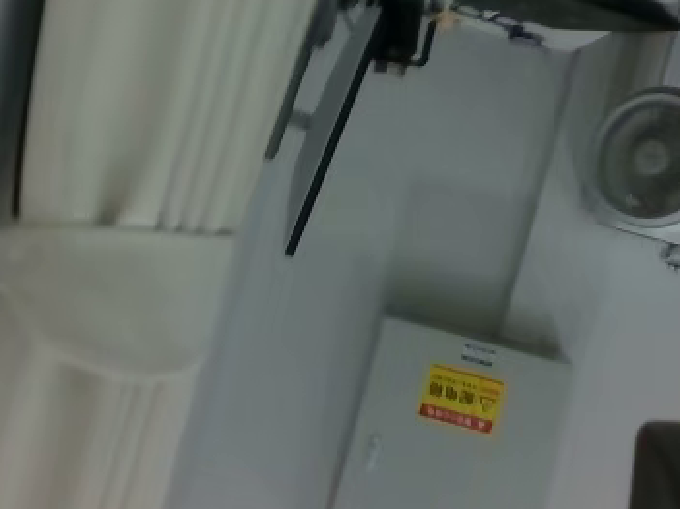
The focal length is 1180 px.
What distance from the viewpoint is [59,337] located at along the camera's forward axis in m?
0.766

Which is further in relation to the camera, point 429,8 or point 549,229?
point 549,229

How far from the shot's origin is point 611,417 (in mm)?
3094

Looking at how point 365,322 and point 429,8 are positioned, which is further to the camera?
point 365,322

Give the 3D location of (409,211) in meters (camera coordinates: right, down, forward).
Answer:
(0.181, -0.111, 3.066)

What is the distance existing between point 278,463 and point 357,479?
0.703 ft

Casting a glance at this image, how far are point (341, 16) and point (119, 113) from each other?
55.79 inches

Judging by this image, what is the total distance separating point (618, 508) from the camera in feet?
10.218

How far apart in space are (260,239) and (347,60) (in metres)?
1.439

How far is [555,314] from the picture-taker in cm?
307.9

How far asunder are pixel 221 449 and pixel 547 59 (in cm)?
132.7

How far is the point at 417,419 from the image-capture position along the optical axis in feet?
10.077

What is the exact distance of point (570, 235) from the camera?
3061 mm

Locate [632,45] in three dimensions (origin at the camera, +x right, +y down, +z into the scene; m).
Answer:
(0.710, -0.510, 2.881)

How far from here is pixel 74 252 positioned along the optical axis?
767 millimetres

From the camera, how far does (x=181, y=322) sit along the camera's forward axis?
80.9 centimetres

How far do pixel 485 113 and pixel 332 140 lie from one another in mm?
1532

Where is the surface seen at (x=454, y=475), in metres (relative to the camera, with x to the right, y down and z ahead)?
(0.292, 0.566, 3.082)

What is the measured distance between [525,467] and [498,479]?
0.247 feet

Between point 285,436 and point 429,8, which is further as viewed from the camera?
point 285,436

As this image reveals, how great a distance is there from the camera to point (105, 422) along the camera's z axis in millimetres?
788
